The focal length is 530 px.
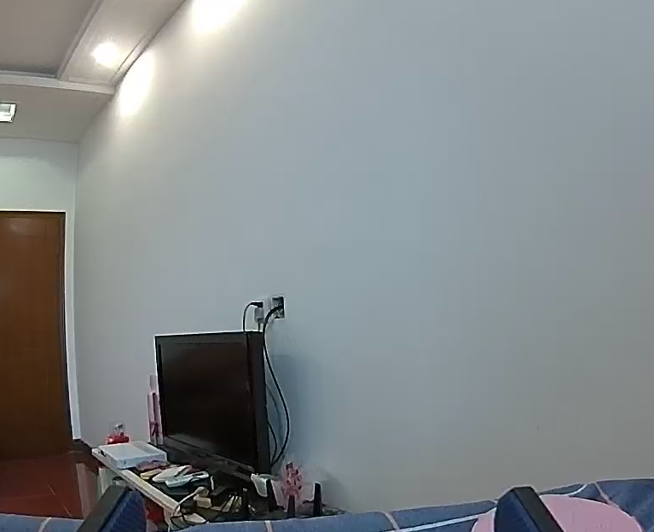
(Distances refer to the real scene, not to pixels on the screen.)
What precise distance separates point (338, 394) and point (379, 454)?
0.745ft

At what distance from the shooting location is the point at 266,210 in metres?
1.850

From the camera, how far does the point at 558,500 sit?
0.290m

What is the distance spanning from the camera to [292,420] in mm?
1635

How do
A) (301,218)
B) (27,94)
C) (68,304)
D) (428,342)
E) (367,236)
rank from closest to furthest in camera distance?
(428,342)
(367,236)
(301,218)
(27,94)
(68,304)

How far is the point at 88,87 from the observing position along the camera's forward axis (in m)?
3.464

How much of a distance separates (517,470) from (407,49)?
1.104 metres

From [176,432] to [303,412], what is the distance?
2.243 feet

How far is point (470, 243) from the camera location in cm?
117.9

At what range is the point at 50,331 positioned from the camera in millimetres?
3954

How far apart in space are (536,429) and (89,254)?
3.482 metres

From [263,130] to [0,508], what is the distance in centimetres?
255.6

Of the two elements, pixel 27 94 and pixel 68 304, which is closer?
pixel 27 94

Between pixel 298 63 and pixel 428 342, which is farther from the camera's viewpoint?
pixel 298 63

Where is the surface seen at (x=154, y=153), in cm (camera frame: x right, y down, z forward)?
(-94.2, -64.6, 276.7)

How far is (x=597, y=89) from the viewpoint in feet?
3.059

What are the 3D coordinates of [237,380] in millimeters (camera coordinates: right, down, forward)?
(-286, 361, 1630)

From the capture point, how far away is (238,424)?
5.323ft

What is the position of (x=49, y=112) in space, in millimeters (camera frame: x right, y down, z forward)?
(-2193, -1316, 3695)

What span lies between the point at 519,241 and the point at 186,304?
162.5 cm

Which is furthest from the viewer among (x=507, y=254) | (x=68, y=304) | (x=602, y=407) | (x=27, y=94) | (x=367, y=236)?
(x=68, y=304)

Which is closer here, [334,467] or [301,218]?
[334,467]

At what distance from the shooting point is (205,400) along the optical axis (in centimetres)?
179.2
